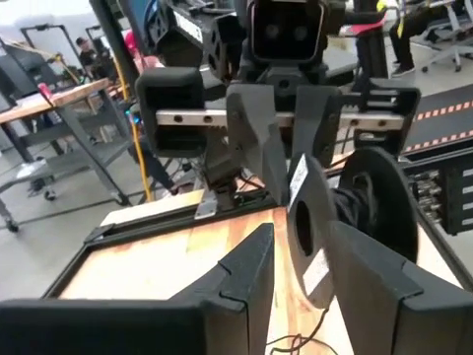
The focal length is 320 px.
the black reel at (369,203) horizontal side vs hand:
right
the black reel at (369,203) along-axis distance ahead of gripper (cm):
2.0
